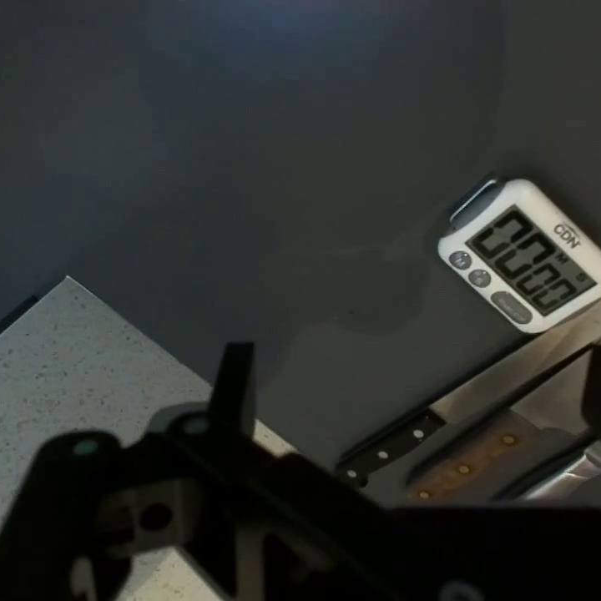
Panning which way, right or left, would be sensible if you want the white CDN digital timer centred in the shot?
right
Gust hitting the oval grey button at 508,303 on its centre-facing side: would it move left or right in the photo?
right
